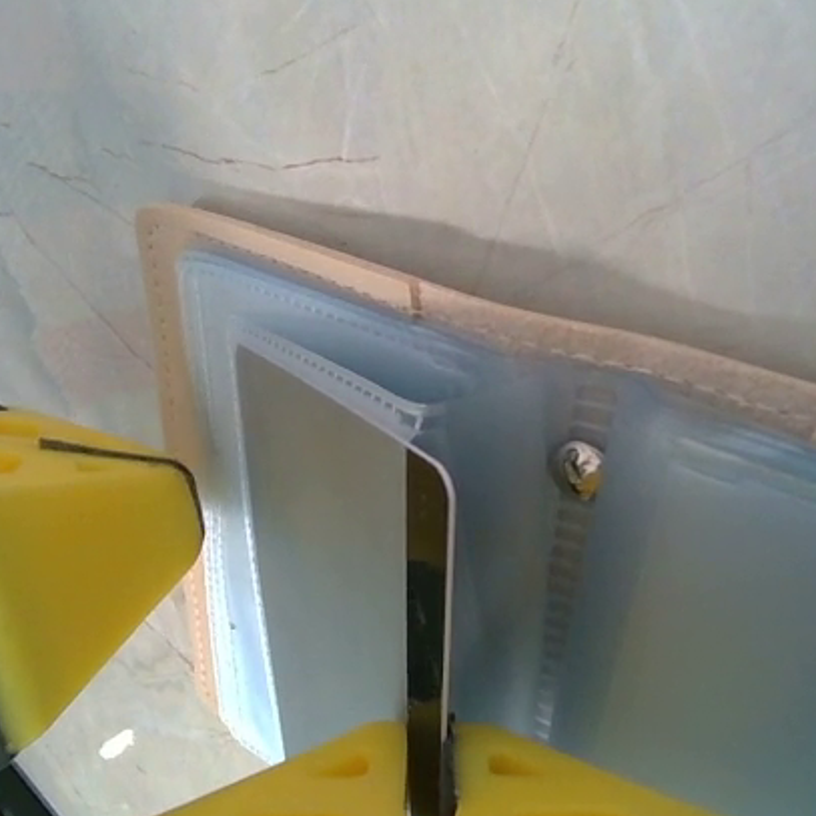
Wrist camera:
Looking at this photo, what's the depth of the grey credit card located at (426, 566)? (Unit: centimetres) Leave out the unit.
8.5
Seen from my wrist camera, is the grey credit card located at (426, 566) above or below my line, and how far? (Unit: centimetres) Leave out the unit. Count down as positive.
-2.5
